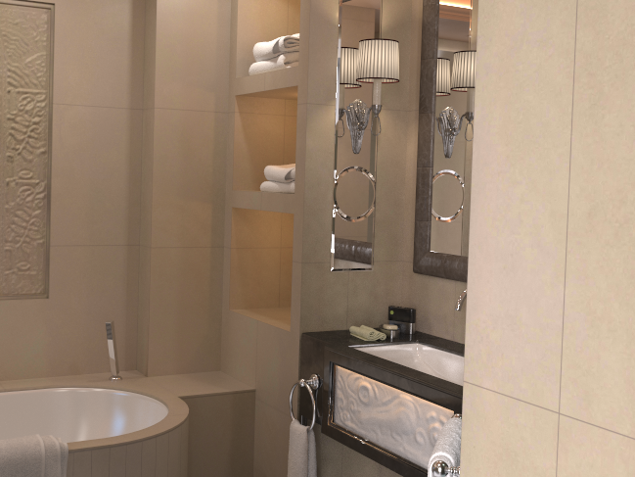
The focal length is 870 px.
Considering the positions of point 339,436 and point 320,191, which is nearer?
point 339,436

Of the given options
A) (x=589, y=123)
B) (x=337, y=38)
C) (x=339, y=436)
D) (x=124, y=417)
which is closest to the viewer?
(x=589, y=123)

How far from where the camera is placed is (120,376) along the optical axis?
3941 millimetres

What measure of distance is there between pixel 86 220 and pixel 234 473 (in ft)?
4.33

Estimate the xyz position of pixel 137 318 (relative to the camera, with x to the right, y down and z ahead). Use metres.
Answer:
(-0.86, 0.38, 4.12)

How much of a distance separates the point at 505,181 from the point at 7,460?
211cm

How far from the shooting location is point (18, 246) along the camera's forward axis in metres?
3.83

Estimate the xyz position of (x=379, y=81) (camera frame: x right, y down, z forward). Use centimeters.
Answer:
(24, -62, 344)

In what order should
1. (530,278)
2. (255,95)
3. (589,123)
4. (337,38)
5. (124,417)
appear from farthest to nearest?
(255,95)
(124,417)
(337,38)
(530,278)
(589,123)

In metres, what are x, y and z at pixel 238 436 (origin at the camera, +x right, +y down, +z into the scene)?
(-0.35, 0.87, 3.84)

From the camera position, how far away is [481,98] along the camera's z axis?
1.36m

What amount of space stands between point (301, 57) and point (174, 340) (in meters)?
1.47

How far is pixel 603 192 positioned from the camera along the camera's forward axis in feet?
3.80

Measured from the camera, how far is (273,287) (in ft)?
13.9

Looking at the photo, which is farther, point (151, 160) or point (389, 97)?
point (151, 160)

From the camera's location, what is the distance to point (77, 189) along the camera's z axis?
154 inches

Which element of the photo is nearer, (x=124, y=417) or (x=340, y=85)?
(x=340, y=85)

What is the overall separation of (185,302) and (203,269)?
0.17 meters

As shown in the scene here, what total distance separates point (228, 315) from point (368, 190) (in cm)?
98

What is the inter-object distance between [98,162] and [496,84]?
2.93 metres

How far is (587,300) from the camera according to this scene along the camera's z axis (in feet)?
3.88

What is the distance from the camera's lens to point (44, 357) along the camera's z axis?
12.8 ft

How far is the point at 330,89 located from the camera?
138 inches
